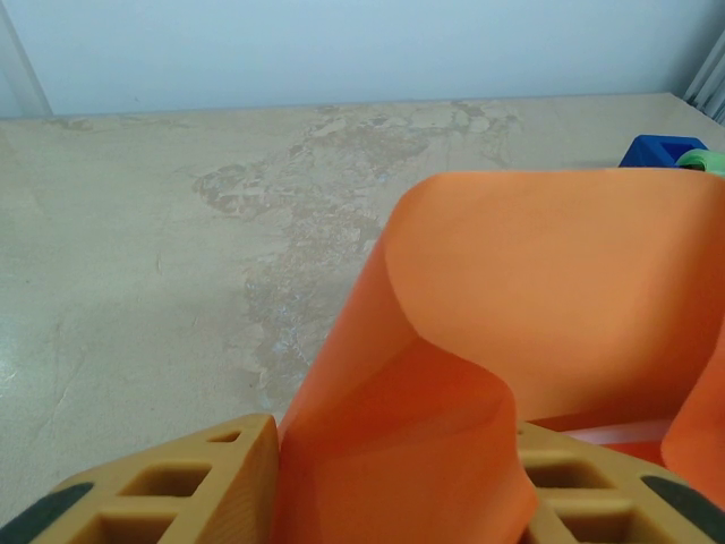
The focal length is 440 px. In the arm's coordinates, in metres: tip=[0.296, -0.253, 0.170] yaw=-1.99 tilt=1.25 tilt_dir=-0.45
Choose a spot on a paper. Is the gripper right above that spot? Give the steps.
Paper: pixel (532, 307)
Where the gripper would land: below the image
Offset right in the image ≈ 0.030 m
Offset up in the image ≈ 0.012 m
Image right, in the arm's axes = (cos(yaw), sin(yaw)) = (cos(-1.99), sin(-1.99)) = (-0.407, -0.913)
Image up, in the arm's axes = (-sin(yaw), cos(yaw)) = (0.913, -0.407)
Move = offset right × image right + offset up × image up = 0.030 × (-0.407, -0.913) + 0.012 × (0.913, -0.407) = (-0.001, -0.032) m
Target = tip + move = (0.296, -0.253) + (-0.001, -0.032) = (0.295, -0.285) m
Length of the move = √((-0.001)² + (-0.032)²) = 0.032 m
Lined up (within 0.02 m)? 0.032 ≥ 0.02, so no
